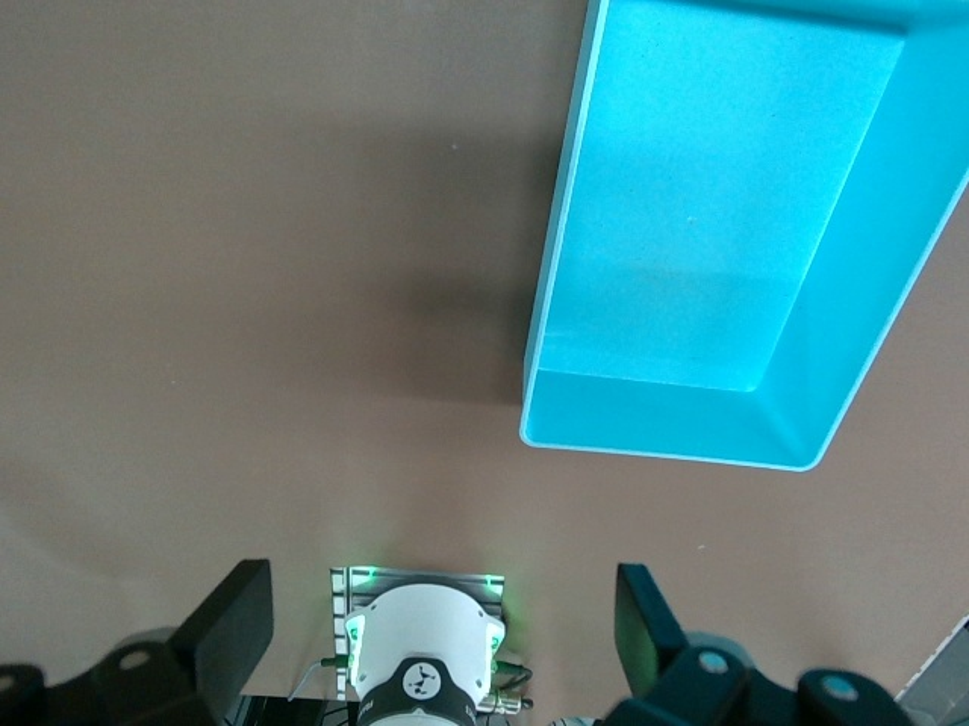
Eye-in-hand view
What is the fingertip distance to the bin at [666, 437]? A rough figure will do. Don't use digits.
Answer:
thirty-four centimetres
